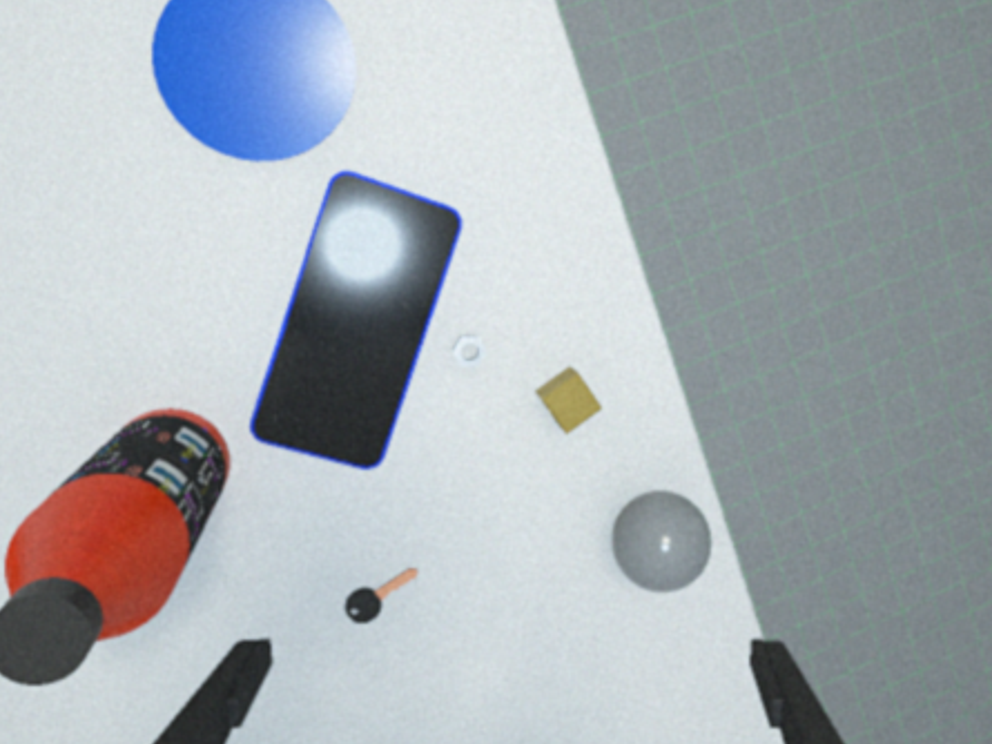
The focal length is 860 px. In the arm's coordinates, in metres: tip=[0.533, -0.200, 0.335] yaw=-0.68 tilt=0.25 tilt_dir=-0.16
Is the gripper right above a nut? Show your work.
Nut: pixel (469, 339)
Spot straight below the gripper: (423, 378)
Gap right in the image: about 0.025 m
Gap up in the image: about 0.022 m
Image right, in the arm's axes = (cos(yaw), sin(yaw)) = (cos(-0.68), sin(-0.68)) = (0.778, -0.629)
Image up, in the arm's axes = (-sin(yaw), cos(yaw)) = (0.629, 0.778)
Move = gap right * image right + gap up * image up = 0.025 * (0.778, -0.629) + 0.022 * (0.629, 0.778) = (0.033, 0.001) m
Goal = tip + move = (0.533, -0.200) + (0.033, 0.001) = (0.566, -0.199) m
Distance to move = sqrt(0.033^2 + 0.001^2) = 0.033 m
Lined up (within 0.02 m)? 0.033 >= 0.02, so no
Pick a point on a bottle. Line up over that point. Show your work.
Bottle: pixel (108, 544)
Spot straight below the gripper: (423, 378)
Gap right in the image: about -0.119 m
Gap up in the image: about -0.024 m
Image right, in the arm's axes = (cos(yaw), sin(yaw)) = (cos(-0.68), sin(-0.68)) = (0.778, -0.629)
Image up, in the arm's axes = (-sin(yaw), cos(yaw)) = (0.629, 0.778)
Move = gap right * image right + gap up * image up = -0.119 * (0.778, -0.629) + (-0.024) * (0.629, 0.778) = (-0.108, 0.056) m
Goal = tip + move = (0.533, -0.200) + (-0.108, 0.056) = (0.425, -0.144) m
Distance to move = sqrt((-0.108)^2 + 0.056^2) = 0.122 m
Already lined up (within 0.02 m)? 0.122 >= 0.02, so no
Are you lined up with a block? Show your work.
Block: pixel (569, 399)
Spot straight below the gripper: (423, 378)
Gap right in the image: about 0.077 m
Gap up in the image: about -0.011 m
Image right, in the arm's axes = (cos(yaw), sin(yaw)) = (cos(-0.68), sin(-0.68)) = (0.778, -0.629)
Image up, in the arm's axes = (-sin(yaw), cos(yaw)) = (0.629, 0.778)
Move = gap right * image right + gap up * image up = 0.077 * (0.778, -0.629) + (-0.011) * (0.629, 0.778) = (0.053, -0.057) m
Goal = tip + move = (0.533, -0.200) + (0.053, -0.057) = (0.586, -0.257) m
Distance to move = sqrt(0.053^2 + (-0.057)^2) = 0.078 m
Lined up (within 0.02 m)? 0.078 >= 0.02, so no
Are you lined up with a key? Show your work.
Key: pixel (373, 600)
Spot straight below the gripper: (423, 378)
Gap right in the image: about -0.029 m
Gap up in the image: about -0.124 m
Image right, in the arm's axes = (cos(yaw), sin(yaw)) = (cos(-0.68), sin(-0.68)) = (0.778, -0.629)
Image up, in the arm's axes = (-sin(yaw), cos(yaw)) = (0.629, 0.778)
Move = gap right * image right + gap up * image up = -0.029 * (0.778, -0.629) + (-0.124) * (0.629, 0.778) = (-0.101, -0.078) m
Goal = tip + move = (0.533, -0.200) + (-0.101, -0.078) = (0.432, -0.278) m
Distance to move = sqrt((-0.101)^2 + (-0.078)^2) = 0.128 m
Lined up (within 0.02 m)? 0.128 >= 0.02, so no
